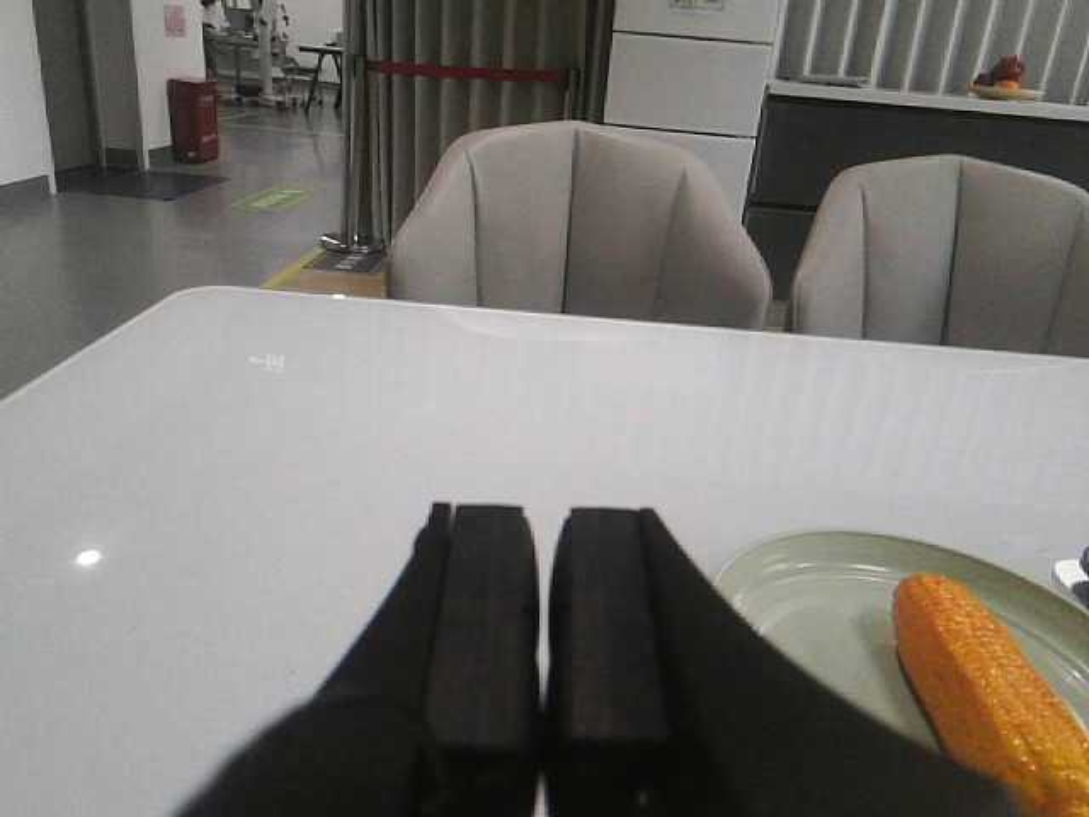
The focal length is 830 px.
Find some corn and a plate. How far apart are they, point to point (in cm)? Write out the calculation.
Corn: at (996, 714), depth ≈ 31.2 cm
Plate: at (814, 591), depth ≈ 43.0 cm
Gap across the image ≈ 3.3 cm
Depth gap = 43.0 - 31.2 = 11.8 cm
Distance = √(gap across the image² + depth gap²) = √(3.3² + 11.8²) = 12.3 cm
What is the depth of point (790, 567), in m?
0.437
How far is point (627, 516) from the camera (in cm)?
10.9
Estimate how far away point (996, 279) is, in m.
1.138
